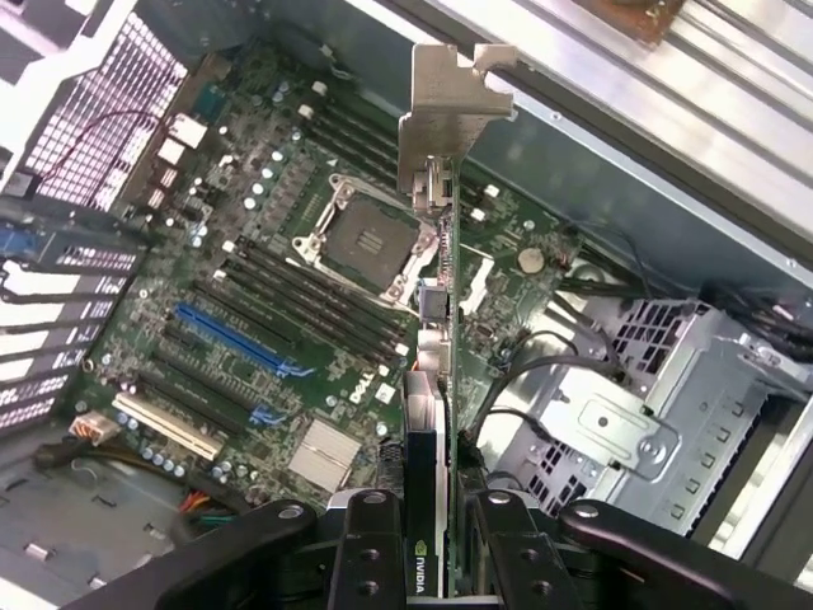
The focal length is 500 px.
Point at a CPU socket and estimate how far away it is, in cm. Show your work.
Location: (365, 242)
Edges: (321, 215), (420, 268)
Span in the image = sqrt((420 - 321)**2 + (268 - 215)**2) = 112 px
Real span ~ 8.6 cm
Depth = focal length * real span / span in the image = 500 * 8.6 / 112 = 38.4 cm
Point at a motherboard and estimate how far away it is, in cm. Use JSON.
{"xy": [247, 365], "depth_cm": 38.3}
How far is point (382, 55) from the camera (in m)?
0.28
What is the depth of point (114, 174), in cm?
32.5
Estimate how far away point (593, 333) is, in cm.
40.6
